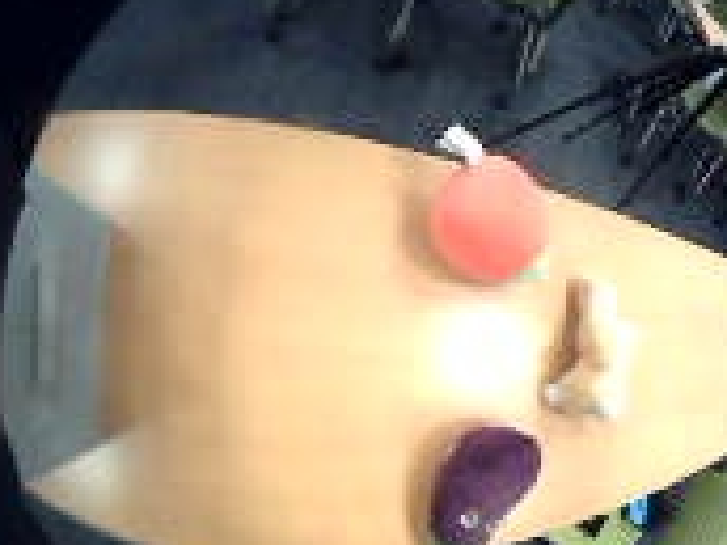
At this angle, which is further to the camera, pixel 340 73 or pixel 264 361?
pixel 340 73

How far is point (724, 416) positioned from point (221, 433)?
882 mm

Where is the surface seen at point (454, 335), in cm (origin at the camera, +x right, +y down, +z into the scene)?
(9.3, 6.6, 32.4)

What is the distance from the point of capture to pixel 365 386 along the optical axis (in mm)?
309

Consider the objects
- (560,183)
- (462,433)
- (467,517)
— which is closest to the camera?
(467,517)

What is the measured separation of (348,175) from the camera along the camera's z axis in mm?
354

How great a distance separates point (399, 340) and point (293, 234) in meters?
0.15

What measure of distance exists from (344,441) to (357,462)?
0.03 metres

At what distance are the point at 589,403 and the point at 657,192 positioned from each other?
1.83m

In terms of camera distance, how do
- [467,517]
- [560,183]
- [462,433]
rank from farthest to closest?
[560,183] → [462,433] → [467,517]

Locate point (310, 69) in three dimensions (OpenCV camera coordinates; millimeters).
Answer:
(-263, -792, 1213)

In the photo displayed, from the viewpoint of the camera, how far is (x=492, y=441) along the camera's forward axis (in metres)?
0.25

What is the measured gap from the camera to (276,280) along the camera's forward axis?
327mm

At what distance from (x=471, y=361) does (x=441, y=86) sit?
49.92 inches

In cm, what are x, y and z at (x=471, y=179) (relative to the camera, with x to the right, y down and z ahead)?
(9.5, -9.0, 28.8)

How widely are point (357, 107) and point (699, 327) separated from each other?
1256mm

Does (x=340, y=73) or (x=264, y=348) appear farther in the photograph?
(x=340, y=73)

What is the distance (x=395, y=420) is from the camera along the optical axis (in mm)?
304

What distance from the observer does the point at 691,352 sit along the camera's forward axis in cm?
34.0

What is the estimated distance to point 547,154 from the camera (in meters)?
1.22

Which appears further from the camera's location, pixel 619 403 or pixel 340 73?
pixel 340 73

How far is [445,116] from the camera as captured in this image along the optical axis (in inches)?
46.96

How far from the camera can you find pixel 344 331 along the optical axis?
0.32 meters
